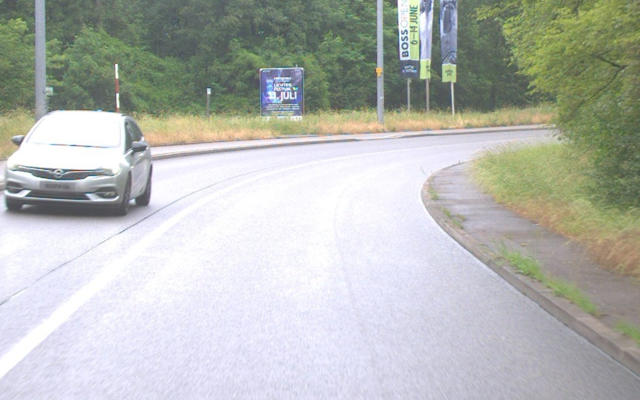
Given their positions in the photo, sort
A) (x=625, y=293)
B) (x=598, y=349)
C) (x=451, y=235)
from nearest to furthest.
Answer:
(x=598, y=349) → (x=625, y=293) → (x=451, y=235)

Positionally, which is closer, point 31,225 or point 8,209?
point 31,225

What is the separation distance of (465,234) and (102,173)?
5.34 m

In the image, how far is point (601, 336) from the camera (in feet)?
42.2

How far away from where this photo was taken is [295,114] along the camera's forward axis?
77735mm

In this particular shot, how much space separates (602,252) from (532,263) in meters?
1.46

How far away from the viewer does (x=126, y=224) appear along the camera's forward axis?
2343cm

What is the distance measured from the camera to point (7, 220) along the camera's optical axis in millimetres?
23311

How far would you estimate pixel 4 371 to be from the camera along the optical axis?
10560 mm

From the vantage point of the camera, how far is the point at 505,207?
98.8ft

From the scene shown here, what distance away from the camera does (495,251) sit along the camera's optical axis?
20.8 m

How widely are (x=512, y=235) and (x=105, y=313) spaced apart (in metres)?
10.2

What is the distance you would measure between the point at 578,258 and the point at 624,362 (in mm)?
7744

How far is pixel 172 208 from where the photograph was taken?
27.2 m

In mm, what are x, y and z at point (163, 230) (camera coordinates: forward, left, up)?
(22745, 2008, -384)

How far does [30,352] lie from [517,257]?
29.1 ft

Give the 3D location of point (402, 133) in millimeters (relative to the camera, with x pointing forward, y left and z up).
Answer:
(74331, -3455, 2757)

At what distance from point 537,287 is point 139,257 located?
4.41 m

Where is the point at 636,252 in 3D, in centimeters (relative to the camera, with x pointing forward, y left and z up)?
(1775, -315, -52)

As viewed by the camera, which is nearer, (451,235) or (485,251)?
(485,251)

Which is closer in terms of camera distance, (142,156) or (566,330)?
(566,330)

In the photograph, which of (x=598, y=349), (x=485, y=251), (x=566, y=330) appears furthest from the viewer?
(x=485, y=251)

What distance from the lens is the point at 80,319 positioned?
13.4 m
